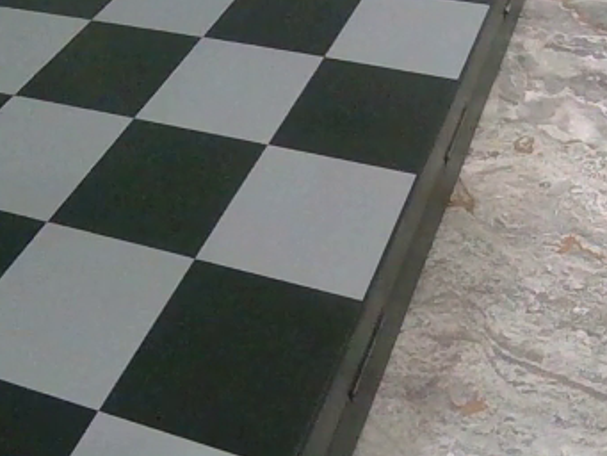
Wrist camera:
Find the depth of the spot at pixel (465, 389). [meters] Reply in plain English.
The camera is separated from the spot at pixel (465, 389) by 0.174 meters.

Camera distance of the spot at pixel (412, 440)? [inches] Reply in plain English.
Along the camera's viewing axis, the spot at pixel (412, 440) is 6.6 inches out.

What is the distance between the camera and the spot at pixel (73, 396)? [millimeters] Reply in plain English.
Measured from the camera, the spot at pixel (73, 396) is 141 millimeters away.

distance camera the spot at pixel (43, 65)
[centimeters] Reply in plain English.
The spot at pixel (43, 65) appears at a camera distance of 22.2 centimeters.

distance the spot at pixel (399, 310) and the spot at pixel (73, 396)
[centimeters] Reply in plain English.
In the real scene, the spot at pixel (399, 310) and the spot at pixel (73, 396) are separated by 8.2 centimeters, point to point.

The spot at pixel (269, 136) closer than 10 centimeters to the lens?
No

